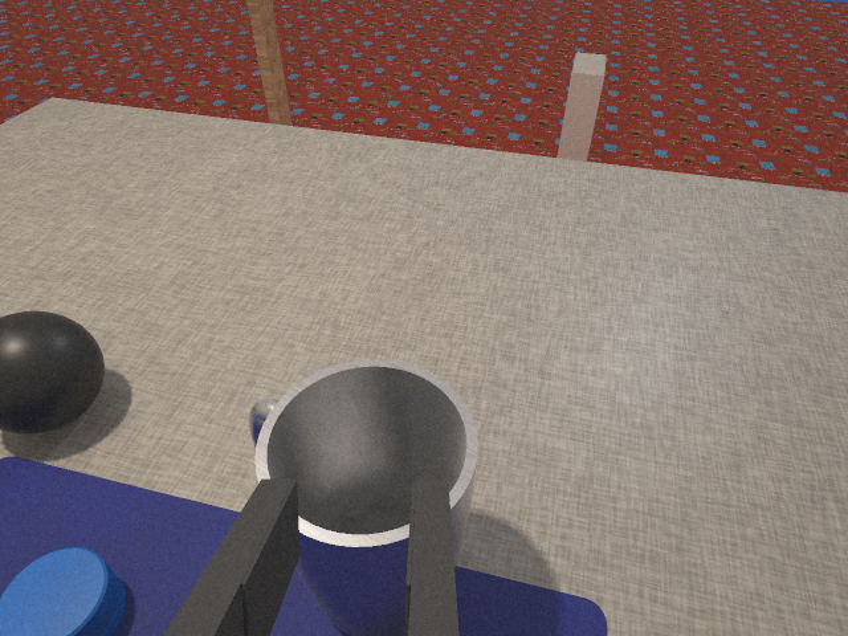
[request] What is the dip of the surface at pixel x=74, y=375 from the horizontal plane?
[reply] 75 degrees
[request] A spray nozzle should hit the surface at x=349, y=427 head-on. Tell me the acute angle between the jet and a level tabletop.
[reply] 2 degrees
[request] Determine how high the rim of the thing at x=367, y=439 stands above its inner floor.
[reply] 3.9 in
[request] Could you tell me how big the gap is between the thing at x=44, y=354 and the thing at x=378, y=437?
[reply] 4.6 in
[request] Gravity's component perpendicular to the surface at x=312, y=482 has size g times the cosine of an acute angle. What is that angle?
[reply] 86 degrees
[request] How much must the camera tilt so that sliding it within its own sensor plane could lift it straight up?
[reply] 43 degrees
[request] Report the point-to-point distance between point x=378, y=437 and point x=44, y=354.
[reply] 7.0 in
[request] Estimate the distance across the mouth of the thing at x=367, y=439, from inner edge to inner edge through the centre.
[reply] 2.7 in
